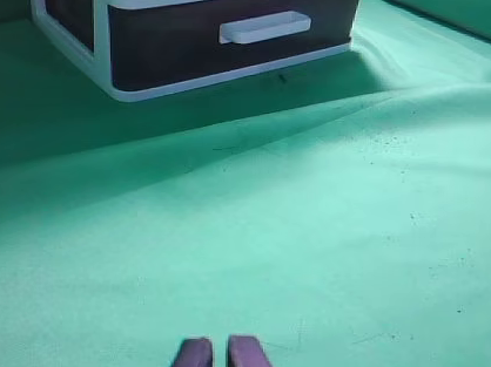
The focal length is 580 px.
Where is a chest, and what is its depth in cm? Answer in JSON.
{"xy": [189, 25], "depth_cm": 58.3}
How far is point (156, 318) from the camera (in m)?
0.37
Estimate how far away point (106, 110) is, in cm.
57.4
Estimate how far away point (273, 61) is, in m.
0.67
